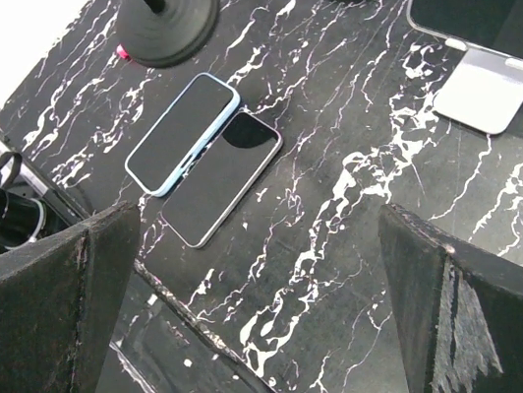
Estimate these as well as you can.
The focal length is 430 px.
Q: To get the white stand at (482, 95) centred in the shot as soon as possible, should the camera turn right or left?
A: right
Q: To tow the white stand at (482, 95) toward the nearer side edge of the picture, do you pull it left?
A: no
